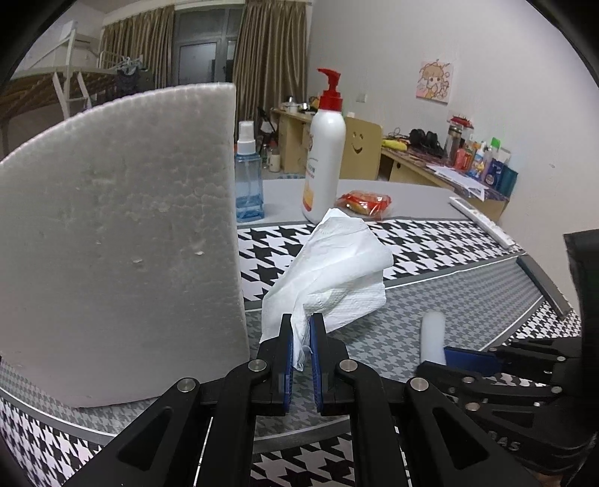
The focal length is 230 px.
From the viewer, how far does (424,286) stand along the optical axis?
8.97 inches

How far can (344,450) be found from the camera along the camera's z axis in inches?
4.17

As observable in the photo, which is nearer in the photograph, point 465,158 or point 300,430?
point 300,430

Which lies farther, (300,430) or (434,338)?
(434,338)

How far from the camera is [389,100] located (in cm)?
144.5

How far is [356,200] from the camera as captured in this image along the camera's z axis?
1.094 feet

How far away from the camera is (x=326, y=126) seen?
0.730 feet

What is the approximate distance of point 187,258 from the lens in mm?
72

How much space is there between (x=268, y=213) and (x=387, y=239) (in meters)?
0.17

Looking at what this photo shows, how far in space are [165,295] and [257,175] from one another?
227mm

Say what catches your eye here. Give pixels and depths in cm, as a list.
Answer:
- large white foam block (120, 244): 5.5 cm
- crumpled white tissue (333, 262): 14.4 cm
- blue spray bottle (248, 176): 26.1 cm
- red snack packet (365, 202): 32.8 cm

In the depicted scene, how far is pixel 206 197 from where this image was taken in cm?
6.3

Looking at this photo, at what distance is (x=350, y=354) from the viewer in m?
0.16

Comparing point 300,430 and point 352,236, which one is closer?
point 300,430

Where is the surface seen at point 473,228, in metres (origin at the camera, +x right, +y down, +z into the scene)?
(0.349, -0.065, 0.370)

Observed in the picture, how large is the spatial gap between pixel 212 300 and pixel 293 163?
2.63m

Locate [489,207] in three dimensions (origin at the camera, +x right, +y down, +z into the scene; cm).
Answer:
(81.0, -22.9, 73.1)

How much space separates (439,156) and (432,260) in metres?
1.11
